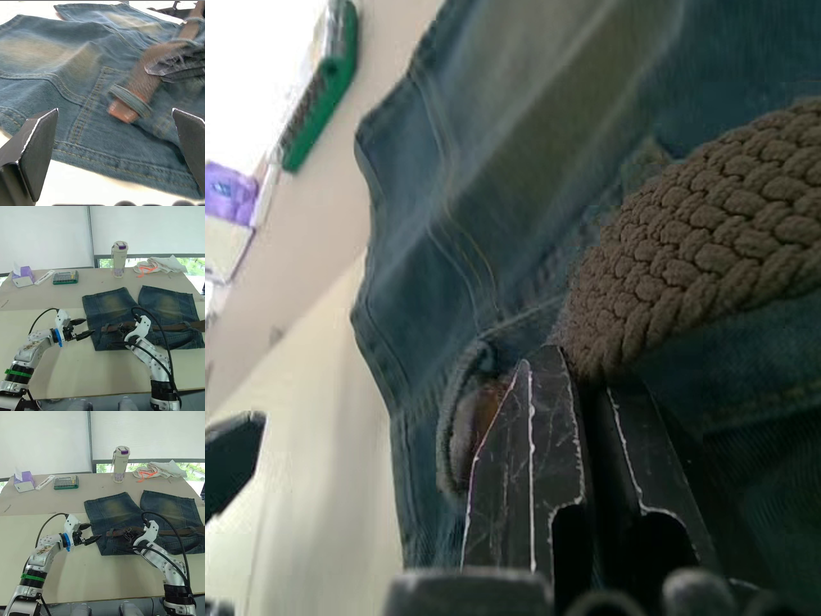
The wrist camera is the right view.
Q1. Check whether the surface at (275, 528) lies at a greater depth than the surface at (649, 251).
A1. yes

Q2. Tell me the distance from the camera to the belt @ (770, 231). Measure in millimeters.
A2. 65

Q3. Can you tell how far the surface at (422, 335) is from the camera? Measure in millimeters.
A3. 211

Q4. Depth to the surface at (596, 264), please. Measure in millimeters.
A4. 90

